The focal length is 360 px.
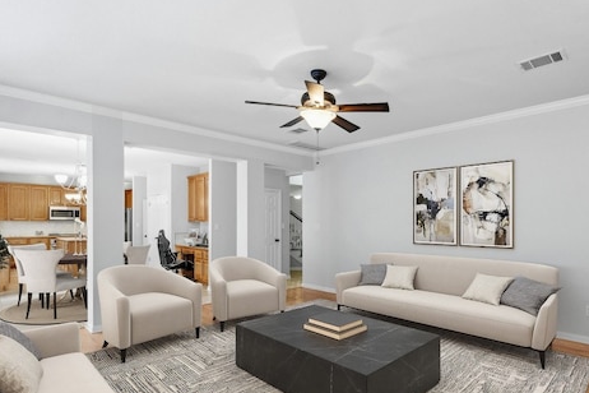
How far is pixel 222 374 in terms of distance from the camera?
3.04m

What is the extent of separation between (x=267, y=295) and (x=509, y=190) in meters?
3.23

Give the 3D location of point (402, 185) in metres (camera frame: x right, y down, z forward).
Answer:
(1.63, -0.15, 5.31)

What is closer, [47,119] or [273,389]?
[273,389]

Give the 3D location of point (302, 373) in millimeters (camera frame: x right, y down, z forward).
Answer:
(65, 1266, 2507)

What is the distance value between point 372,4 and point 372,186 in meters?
3.69

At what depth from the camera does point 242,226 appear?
19.7 ft

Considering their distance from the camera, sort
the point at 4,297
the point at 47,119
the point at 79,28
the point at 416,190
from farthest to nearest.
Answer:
the point at 4,297 → the point at 416,190 → the point at 47,119 → the point at 79,28

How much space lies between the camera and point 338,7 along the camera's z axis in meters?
2.33

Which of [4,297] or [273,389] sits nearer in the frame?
[273,389]

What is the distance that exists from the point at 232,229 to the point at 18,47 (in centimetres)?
453

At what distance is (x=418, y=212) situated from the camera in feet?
16.5

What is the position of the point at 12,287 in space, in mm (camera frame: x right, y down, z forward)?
(-5103, 1709, 7180)

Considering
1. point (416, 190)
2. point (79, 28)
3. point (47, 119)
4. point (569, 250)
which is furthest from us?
point (416, 190)

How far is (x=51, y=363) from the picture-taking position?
2360 mm

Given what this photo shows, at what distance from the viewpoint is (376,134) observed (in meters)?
5.40

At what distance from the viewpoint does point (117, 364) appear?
11.0ft

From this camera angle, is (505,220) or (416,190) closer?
(505,220)

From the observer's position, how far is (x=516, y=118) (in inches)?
161

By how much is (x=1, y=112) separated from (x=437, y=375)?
480 centimetres

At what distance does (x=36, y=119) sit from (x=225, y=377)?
3363 millimetres

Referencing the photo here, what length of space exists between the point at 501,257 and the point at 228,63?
12.2 ft

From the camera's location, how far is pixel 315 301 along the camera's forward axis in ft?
18.6
